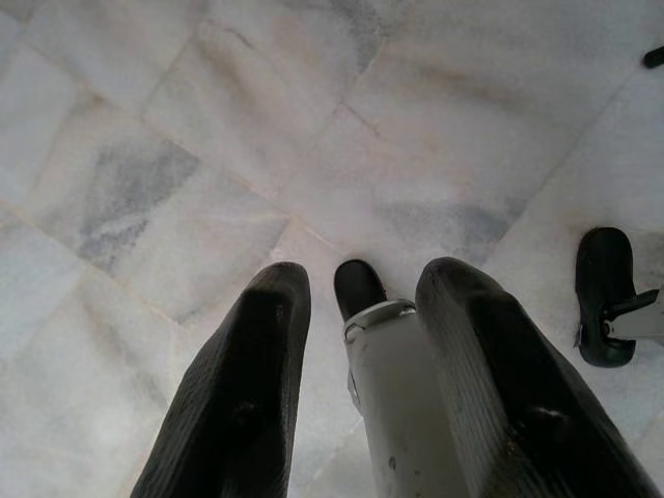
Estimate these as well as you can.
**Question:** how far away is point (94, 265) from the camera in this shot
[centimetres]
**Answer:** 69.7 cm.

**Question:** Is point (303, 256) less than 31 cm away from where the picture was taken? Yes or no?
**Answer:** No.

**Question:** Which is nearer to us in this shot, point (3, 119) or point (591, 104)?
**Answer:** Point (591, 104).

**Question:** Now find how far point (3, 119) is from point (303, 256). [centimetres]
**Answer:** 58.6 cm.

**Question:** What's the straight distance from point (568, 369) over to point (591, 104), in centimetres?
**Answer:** 68.8 cm.

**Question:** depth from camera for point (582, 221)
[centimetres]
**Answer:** 61.5 cm.

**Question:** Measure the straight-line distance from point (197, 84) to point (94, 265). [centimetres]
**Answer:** 34.4 cm.

